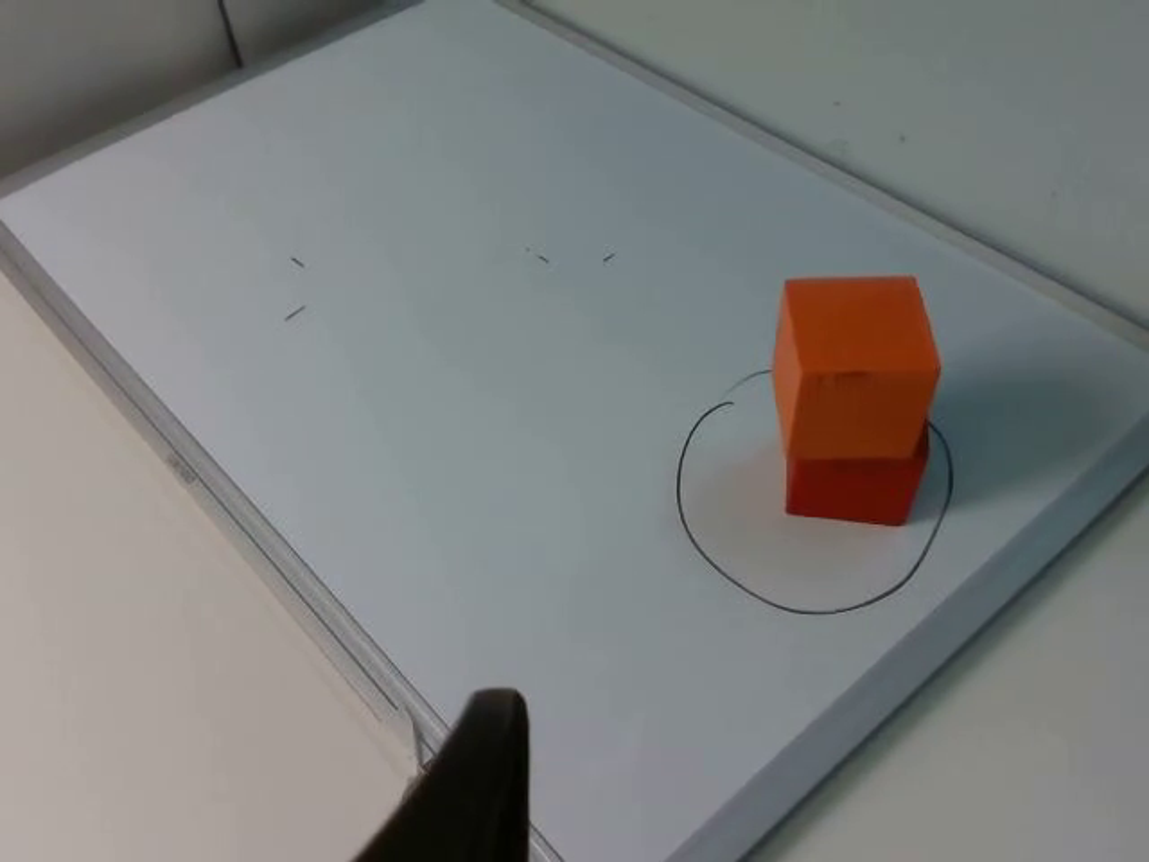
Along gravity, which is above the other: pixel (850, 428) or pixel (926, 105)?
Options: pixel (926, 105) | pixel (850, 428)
pixel (850, 428)
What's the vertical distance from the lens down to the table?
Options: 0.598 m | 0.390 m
0.390 m
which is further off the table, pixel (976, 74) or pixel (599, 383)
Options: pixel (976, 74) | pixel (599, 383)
pixel (976, 74)
